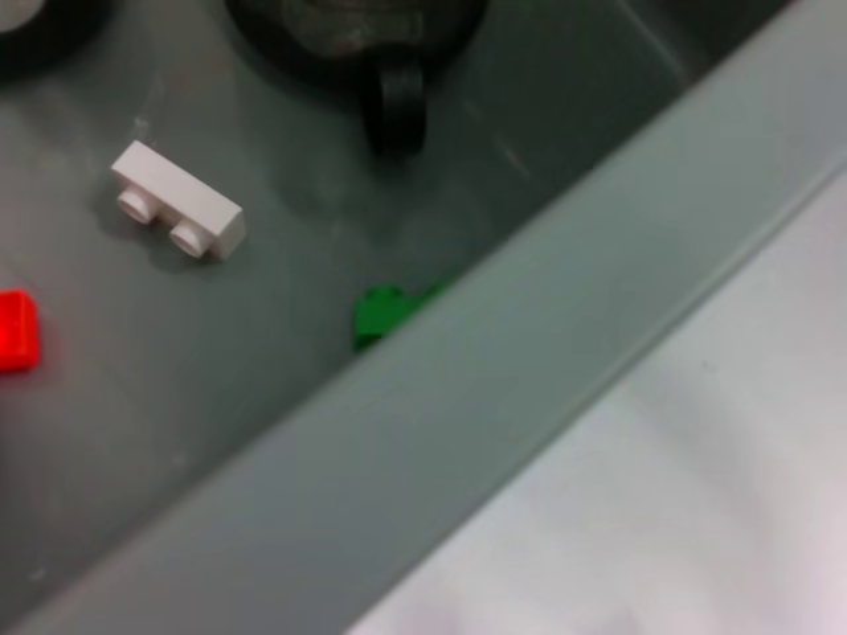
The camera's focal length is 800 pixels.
What depth would a depth sensor at the camera report for the black cup handle at 400,106? Measure in meters. Reply in plain English. -> From where the picture was taken, the black cup handle at 400,106 is about 0.20 m away.
So how long's the white brick at 178,201? Measure in meters. Reply in plain English. -> The physical length of the white brick at 178,201 comes to roughly 0.04 m.
